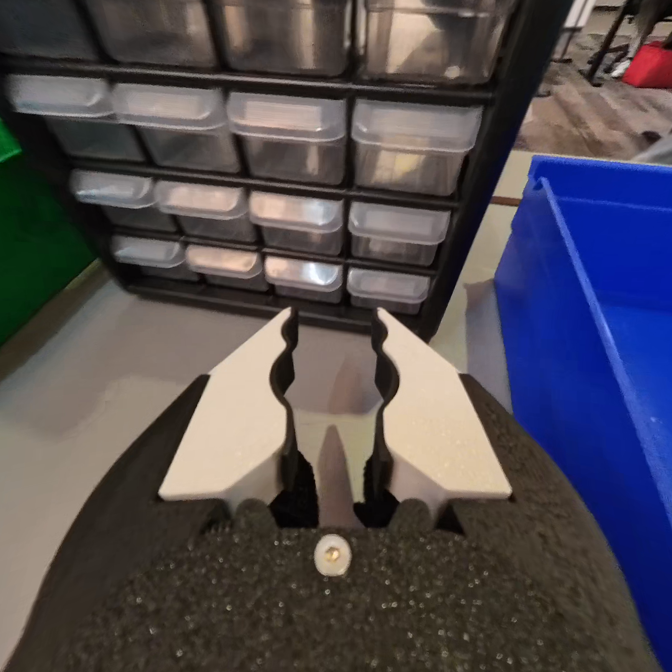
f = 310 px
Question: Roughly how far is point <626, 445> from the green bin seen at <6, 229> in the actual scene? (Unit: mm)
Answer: ~376mm

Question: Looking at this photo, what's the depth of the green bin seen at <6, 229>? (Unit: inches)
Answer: ~9.0in

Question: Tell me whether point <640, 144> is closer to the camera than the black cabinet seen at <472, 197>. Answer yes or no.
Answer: No

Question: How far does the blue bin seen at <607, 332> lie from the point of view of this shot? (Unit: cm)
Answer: ~12.4cm

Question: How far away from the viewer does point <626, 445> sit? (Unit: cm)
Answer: ~10.1cm

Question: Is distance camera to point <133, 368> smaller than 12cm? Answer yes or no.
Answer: No

